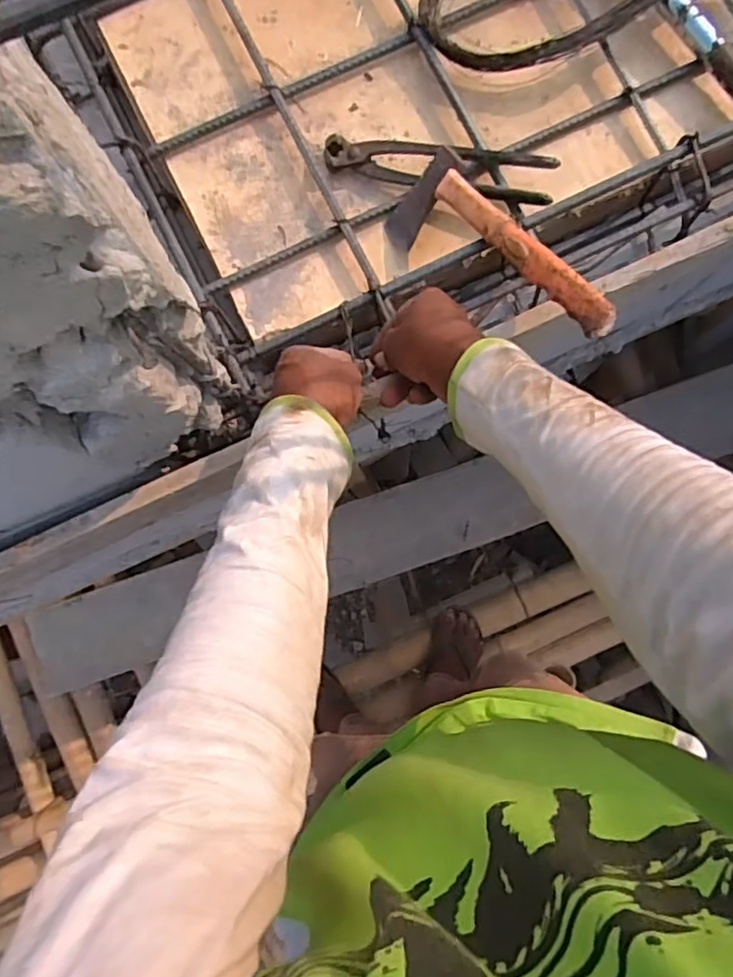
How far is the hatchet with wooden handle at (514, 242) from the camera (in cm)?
54.0
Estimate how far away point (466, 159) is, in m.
0.59
